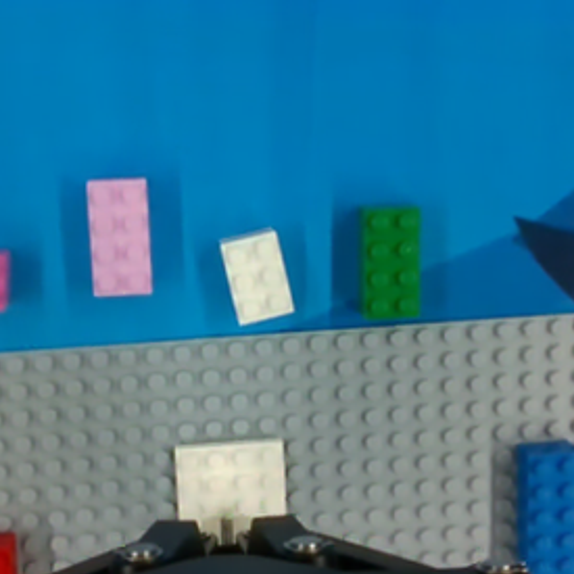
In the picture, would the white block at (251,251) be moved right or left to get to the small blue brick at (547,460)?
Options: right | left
right

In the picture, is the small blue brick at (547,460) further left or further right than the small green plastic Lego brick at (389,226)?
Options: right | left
right

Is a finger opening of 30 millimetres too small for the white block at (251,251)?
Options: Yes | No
No

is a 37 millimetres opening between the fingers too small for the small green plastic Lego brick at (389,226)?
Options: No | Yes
No

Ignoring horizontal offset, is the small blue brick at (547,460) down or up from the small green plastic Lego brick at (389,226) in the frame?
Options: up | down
down

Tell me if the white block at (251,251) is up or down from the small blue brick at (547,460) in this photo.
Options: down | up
up

